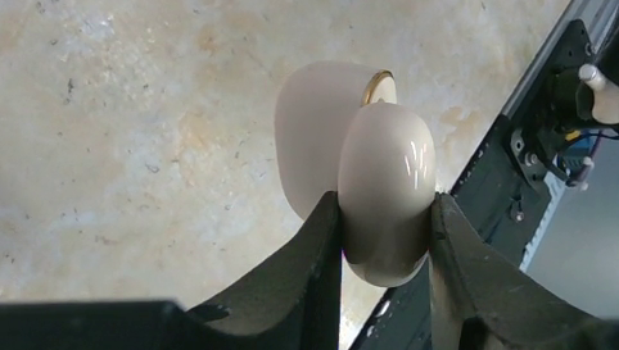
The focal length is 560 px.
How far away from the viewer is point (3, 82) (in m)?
0.244

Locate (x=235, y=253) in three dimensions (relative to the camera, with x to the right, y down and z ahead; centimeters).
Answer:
(-3.9, 4.2, 31.6)

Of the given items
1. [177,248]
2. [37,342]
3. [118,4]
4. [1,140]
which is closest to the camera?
[37,342]

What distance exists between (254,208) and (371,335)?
13.1 cm

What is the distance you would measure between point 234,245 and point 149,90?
9.4cm

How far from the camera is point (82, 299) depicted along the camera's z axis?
27.2cm

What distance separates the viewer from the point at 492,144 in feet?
1.527

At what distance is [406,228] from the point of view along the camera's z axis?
0.419ft

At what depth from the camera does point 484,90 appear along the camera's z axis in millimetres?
458

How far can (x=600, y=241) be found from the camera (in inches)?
23.73

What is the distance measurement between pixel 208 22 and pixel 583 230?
0.468 m

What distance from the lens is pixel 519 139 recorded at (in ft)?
1.575

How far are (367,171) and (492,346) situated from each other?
66mm

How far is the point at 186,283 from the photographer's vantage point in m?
0.300

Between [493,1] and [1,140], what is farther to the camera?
[493,1]

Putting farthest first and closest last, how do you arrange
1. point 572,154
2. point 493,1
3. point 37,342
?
point 572,154
point 493,1
point 37,342

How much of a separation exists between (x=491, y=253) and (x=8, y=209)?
0.708ft

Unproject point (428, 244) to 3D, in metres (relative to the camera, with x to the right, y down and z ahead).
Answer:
(0.029, 0.017, 0.133)

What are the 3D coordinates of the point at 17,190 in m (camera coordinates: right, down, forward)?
(-0.120, 0.006, 0.250)

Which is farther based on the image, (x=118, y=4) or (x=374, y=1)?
(x=374, y=1)

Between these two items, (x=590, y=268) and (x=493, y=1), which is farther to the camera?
(x=590, y=268)

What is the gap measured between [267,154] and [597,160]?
0.440 meters

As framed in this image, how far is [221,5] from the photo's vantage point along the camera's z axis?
0.992 feet
